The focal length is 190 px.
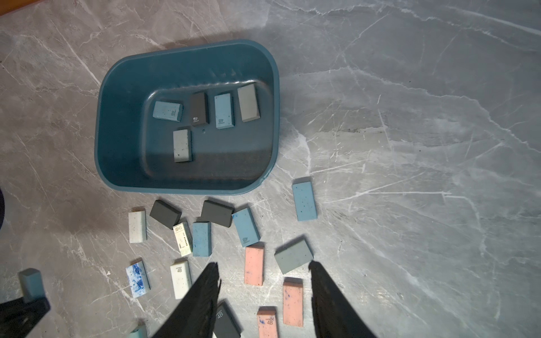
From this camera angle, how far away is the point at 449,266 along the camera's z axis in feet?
0.694

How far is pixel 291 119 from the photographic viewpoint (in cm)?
26.2

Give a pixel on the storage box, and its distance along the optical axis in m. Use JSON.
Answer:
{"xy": [187, 190], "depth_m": 0.214}

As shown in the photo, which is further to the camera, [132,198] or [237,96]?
[132,198]

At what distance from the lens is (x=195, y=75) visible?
27.5 cm

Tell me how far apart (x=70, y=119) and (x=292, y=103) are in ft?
1.351

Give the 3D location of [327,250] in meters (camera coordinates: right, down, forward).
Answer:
(0.080, 0.101, 0.240)

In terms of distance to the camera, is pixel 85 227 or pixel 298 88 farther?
pixel 85 227

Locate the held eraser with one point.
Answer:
(30,282)

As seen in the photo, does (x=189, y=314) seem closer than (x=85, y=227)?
Yes

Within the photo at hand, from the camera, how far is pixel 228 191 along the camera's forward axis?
0.669 feet

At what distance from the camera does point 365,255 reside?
23.1cm

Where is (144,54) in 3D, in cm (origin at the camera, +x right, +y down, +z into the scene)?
(-15.3, -13.1, 24.2)

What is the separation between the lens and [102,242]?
0.318 metres

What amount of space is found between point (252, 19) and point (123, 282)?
434 mm

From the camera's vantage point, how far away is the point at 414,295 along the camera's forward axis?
217 millimetres

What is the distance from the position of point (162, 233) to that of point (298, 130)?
0.825 ft

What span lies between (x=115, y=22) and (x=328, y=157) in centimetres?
43.8

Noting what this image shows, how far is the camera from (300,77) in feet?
0.865
